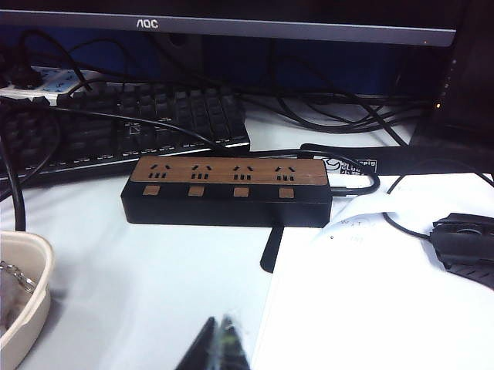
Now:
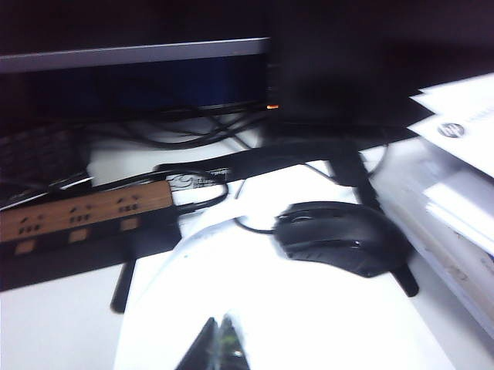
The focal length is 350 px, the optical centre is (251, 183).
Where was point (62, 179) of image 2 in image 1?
[226, 138]
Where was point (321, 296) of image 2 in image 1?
[479, 317]
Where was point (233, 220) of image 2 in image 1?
[382, 214]
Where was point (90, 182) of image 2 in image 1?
[249, 146]
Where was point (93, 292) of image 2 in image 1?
[244, 246]
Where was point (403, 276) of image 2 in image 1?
out of view
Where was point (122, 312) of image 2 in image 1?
[270, 273]
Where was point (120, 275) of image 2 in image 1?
[269, 238]
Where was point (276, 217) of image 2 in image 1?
[435, 223]
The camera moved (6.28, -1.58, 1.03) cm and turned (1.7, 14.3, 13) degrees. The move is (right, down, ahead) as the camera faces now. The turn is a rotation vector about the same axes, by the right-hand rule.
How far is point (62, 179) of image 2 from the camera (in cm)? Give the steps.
In image 1: (226, 138)
Lens distortion: small
With the camera's turn undone = (226, 138) rotated by (-1.7, -14.3, -13) degrees = (127, 164)
Shift in x = 127 - 62 = 65 px
Pixels from centre = 127 - 251 = -124 px
Depth = (focal length · move right - pixels from centre · move ahead) / shift = (350 · 6.28 - (-124) · 1.03) / 65 = (2198 - (-127.72)) / 65 = 2325.72 / 65 = 35.8 cm
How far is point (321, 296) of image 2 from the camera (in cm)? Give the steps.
In image 1: (479, 317)
Lens distortion: small
With the camera's turn undone = (479, 317) rotated by (-1.7, -14.3, -13) degrees = (393, 272)
Shift in x = 393 - 321 = 72 px
Pixels from centre = 393 - 251 = 142 px
Depth = (focal length · move right - pixels from centre · move ahead) / shift = (350 · 6.28 - 142 · 1.03) / 72 = (2198 - 146.26) / 72 = 2051.74 / 72 = 28.5 cm
